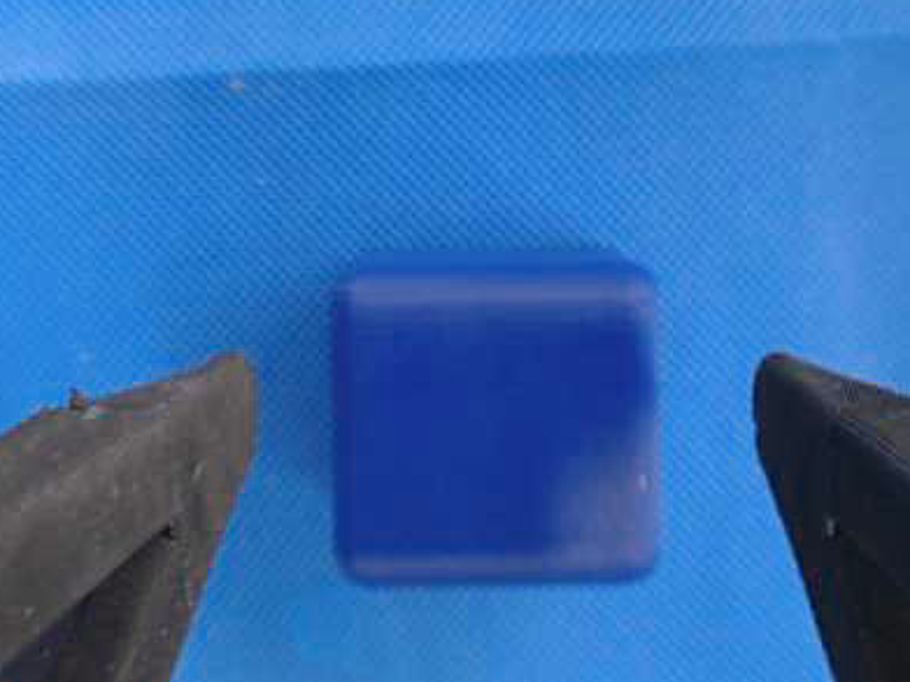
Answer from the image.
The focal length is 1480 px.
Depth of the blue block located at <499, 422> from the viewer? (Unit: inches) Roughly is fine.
Approx. 7 inches
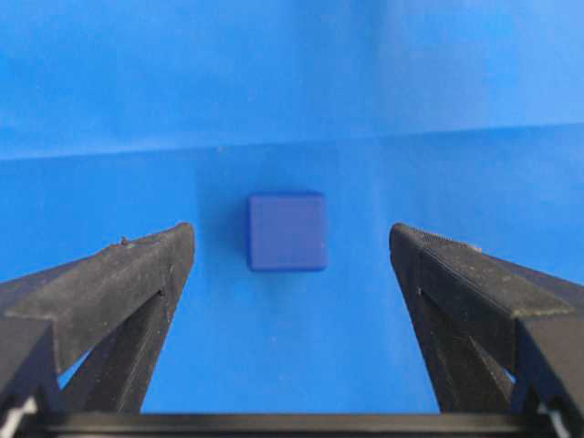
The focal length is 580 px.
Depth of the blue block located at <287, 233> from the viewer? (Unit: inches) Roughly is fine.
Approx. 11 inches
